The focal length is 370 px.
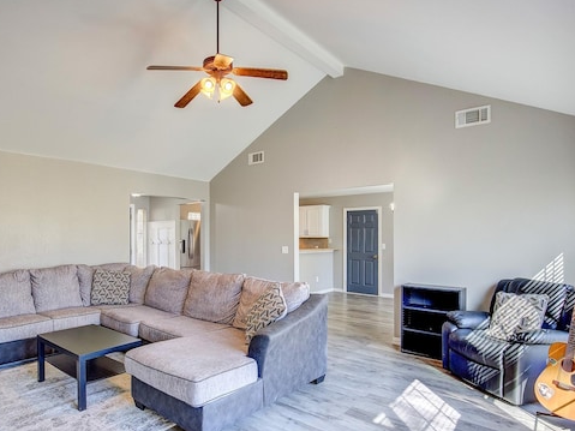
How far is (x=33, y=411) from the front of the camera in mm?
2644

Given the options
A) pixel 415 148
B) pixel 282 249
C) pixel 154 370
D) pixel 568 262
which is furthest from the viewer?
pixel 282 249

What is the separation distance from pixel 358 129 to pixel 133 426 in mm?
4328

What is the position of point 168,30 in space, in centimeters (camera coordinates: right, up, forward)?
(-122, 187, 375)

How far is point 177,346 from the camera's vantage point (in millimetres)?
2816

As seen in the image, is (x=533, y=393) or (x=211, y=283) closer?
(x=533, y=393)

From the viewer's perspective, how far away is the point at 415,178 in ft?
15.6

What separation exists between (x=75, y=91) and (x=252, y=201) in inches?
127

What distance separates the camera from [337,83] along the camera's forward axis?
5452 millimetres

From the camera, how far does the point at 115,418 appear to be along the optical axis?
260 cm

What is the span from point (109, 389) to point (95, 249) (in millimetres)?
2839

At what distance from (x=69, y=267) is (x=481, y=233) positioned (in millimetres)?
5089

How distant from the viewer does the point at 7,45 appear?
10.4 ft

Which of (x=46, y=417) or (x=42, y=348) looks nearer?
(x=46, y=417)

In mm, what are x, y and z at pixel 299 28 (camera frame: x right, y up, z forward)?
(105, 1930, 3969)

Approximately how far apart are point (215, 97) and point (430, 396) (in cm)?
422

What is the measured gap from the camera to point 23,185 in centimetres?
457

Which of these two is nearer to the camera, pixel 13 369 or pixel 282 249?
pixel 13 369

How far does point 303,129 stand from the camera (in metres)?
5.86

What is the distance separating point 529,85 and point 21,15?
436 centimetres

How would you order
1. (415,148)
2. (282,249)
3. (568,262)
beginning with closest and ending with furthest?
1. (568,262)
2. (415,148)
3. (282,249)

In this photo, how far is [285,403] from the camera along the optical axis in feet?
9.75

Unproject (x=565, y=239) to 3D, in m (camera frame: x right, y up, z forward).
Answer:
(2.68, -0.24, 3.91)
